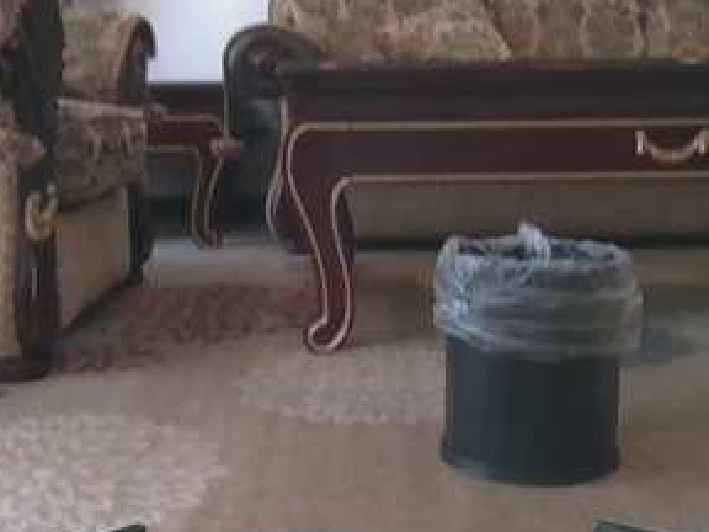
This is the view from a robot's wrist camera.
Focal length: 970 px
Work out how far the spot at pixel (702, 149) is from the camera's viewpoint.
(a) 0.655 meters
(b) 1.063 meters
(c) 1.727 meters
(c) 1.727 meters

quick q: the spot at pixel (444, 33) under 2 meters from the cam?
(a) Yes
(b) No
(b) No

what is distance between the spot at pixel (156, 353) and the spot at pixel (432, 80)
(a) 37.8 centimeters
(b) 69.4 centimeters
(b) 69.4 centimeters

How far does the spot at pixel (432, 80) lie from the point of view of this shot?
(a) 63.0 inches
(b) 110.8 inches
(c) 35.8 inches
(a) 63.0 inches

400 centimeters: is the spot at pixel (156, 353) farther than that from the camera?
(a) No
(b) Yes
(a) No

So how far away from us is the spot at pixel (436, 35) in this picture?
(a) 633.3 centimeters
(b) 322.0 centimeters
(b) 322.0 centimeters

